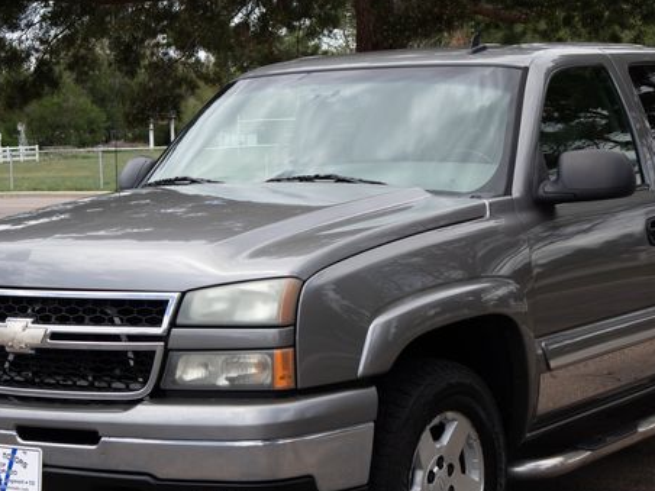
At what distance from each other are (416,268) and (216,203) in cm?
89

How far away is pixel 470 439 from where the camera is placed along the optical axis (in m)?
4.57

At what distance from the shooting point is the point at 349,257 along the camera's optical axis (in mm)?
4180

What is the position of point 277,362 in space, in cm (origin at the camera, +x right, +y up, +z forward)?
(-14, -33, 393)

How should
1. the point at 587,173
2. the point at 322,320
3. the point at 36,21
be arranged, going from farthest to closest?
the point at 36,21, the point at 587,173, the point at 322,320

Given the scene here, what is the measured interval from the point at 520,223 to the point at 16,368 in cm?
179

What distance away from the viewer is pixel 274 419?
12.7ft

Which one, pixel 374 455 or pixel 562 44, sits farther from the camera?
pixel 562 44

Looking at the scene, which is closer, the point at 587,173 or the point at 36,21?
the point at 587,173

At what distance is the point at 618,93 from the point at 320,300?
2293 millimetres

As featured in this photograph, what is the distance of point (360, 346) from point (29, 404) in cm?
100

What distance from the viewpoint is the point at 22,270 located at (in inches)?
167

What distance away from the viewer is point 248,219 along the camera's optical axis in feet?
14.8

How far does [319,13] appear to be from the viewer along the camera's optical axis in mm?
20386

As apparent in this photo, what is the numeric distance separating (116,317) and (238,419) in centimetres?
49

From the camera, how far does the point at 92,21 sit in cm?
1814

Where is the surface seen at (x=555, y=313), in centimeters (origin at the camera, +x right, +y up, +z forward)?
(81, -24, 498)

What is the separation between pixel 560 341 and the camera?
197 inches

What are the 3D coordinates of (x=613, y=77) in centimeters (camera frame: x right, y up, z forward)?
(118, 69, 580)

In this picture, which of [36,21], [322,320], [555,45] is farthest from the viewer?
[36,21]

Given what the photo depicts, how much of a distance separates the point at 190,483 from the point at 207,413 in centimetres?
20

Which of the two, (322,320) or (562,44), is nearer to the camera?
(322,320)

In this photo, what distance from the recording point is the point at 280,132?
5573 mm
